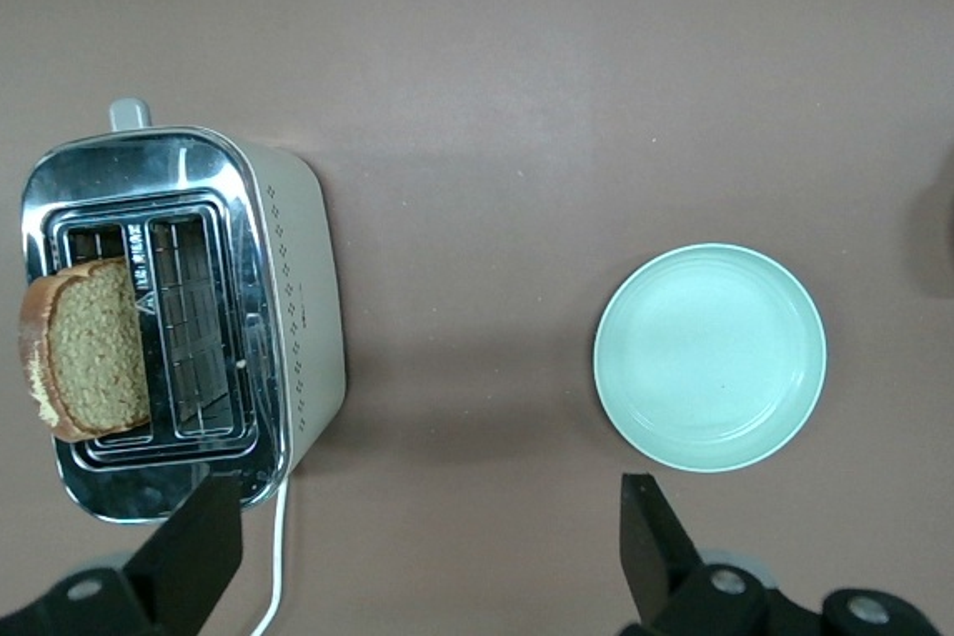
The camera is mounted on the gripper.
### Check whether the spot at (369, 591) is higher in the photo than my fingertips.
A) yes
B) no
B)

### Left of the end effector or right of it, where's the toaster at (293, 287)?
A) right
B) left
B)

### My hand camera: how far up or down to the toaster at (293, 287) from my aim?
up by 0.3 inches

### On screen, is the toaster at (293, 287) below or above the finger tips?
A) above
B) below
A)

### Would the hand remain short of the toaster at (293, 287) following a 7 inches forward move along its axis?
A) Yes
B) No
A)

